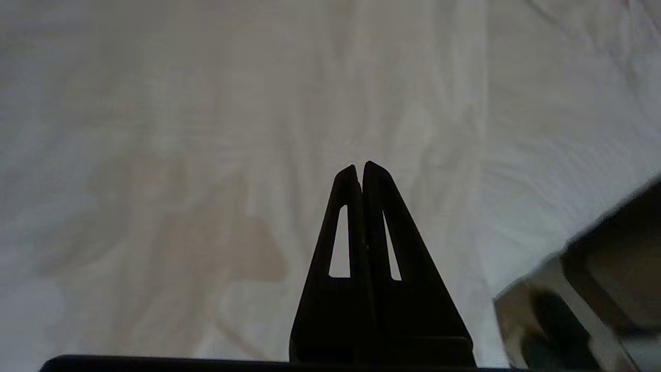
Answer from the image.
**Tell me the distance from the camera to pixel (244, 93). Give it in inches.**
14.0 inches.

**Tell me the distance from the camera to pixel (111, 195). Give it in inches.**
12.1 inches.

**Tell me the distance from the camera to pixel (557, 164). Give it in inches.**
22.2 inches.

**Tell me the distance from the camera to pixel (320, 100). Give it in inches.**
14.6 inches.

**Tell me the distance from the camera to pixel (211, 194). Give it in inches.**
12.2 inches.

